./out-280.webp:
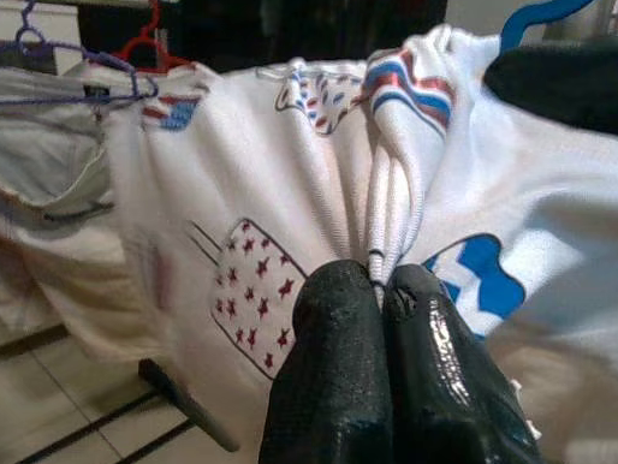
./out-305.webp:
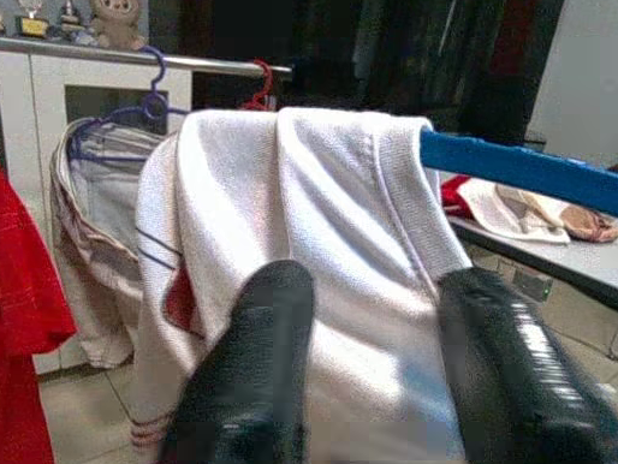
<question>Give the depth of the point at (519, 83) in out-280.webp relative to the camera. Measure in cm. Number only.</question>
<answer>14.7</answer>
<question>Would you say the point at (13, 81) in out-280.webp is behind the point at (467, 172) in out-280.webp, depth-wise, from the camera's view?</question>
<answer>Yes</answer>
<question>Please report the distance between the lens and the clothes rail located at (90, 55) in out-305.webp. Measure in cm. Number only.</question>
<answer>72.6</answer>
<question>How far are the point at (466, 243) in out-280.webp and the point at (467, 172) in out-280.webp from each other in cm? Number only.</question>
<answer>2.5</answer>
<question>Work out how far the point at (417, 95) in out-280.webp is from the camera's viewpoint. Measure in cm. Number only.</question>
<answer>13.7</answer>
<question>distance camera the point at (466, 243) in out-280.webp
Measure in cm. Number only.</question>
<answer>11.3</answer>
